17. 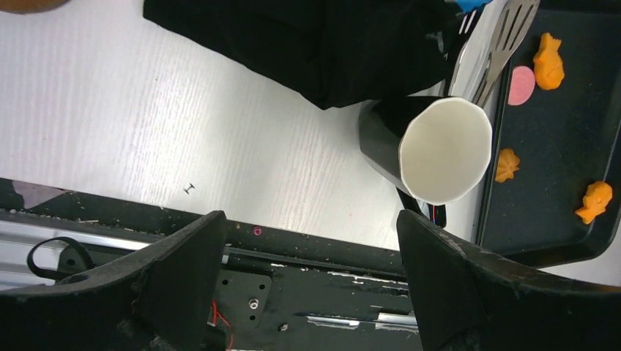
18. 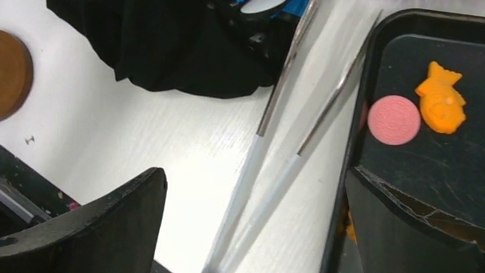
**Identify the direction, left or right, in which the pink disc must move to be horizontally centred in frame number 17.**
left

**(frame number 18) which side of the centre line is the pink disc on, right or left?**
right

